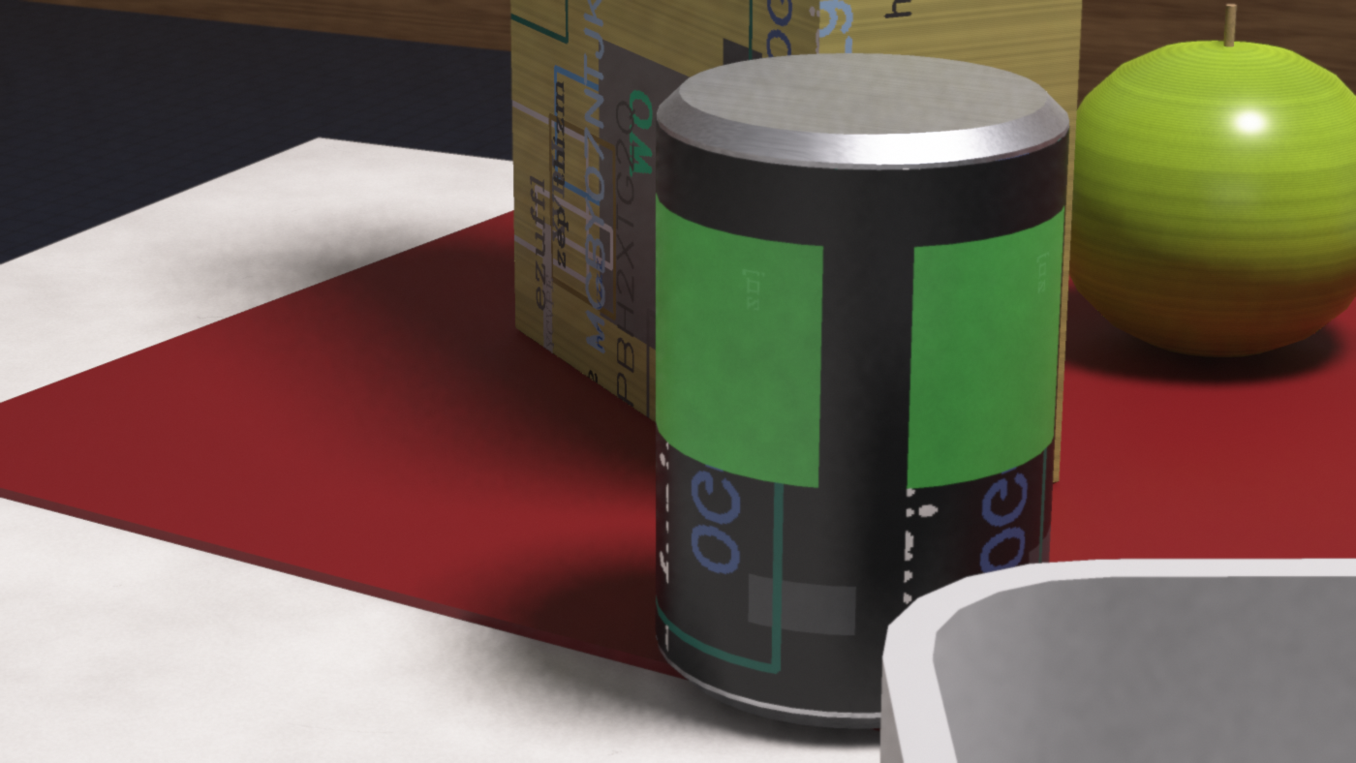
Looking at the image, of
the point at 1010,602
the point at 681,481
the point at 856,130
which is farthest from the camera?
the point at 681,481

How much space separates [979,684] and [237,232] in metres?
0.442

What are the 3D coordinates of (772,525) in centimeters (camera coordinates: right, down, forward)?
(1.7, 2.5, 51.0)

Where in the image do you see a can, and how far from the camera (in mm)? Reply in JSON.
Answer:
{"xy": [847, 361], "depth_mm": 497}

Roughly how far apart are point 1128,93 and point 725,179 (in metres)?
0.236

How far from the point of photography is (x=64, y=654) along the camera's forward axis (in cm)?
55.9

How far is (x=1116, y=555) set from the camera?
60.3 cm

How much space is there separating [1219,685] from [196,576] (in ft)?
0.753

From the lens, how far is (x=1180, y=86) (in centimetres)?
69.9

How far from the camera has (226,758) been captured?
1.692ft

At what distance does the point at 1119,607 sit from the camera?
0.457 metres

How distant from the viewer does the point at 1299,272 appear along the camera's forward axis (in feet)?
2.273

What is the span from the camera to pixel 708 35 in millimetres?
626

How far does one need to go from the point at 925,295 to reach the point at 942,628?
0.077 metres

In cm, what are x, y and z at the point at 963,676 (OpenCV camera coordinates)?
(4.4, 4.6, 44.8)

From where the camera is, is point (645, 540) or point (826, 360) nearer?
point (826, 360)

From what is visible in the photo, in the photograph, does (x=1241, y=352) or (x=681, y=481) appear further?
(x=1241, y=352)

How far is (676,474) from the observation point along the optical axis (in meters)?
0.525
